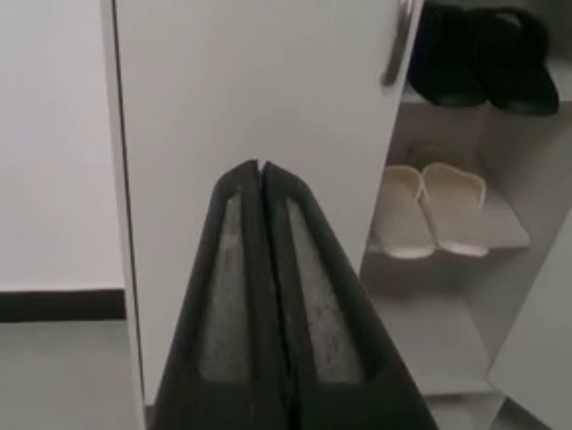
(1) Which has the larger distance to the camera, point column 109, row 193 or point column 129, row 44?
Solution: point column 109, row 193
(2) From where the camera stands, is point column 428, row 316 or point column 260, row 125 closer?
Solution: point column 260, row 125
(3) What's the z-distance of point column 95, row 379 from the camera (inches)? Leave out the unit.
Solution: 39.2
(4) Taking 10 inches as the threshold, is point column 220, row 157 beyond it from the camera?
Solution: yes
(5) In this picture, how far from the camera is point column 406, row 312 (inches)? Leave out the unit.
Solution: 39.3
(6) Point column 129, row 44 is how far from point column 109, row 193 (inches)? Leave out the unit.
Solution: 17.8
